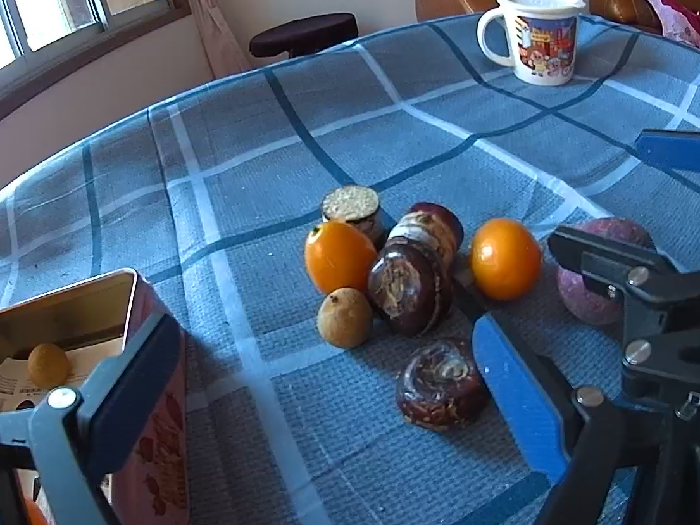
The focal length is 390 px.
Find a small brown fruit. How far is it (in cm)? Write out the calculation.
Location: (343, 316)
Edge pixels: (344, 288), (344, 349)
Span in pixels = 349 − 288 = 61 px
True span ≈ 2.7 cm
Distance = focal length × true span ÷ span in pixels = 390 × 2.7 ÷ 61 = 17.3 cm
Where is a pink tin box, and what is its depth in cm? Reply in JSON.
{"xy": [83, 313], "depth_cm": 18.4}
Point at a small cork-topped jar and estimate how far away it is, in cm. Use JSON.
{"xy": [350, 210], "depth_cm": 20.9}
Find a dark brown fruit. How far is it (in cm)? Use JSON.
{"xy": [442, 382], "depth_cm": 12.3}
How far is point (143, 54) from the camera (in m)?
1.615
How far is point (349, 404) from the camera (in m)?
0.146
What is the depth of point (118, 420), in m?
0.070
